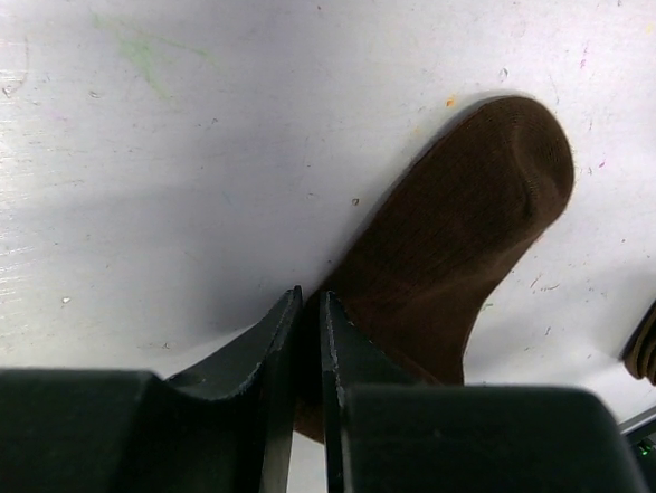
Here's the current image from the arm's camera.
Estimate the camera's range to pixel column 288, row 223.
About 13.6 centimeters.
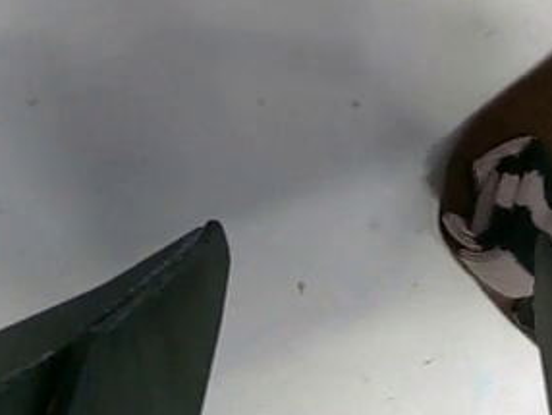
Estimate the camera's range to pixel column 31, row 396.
About 8.1 centimeters.
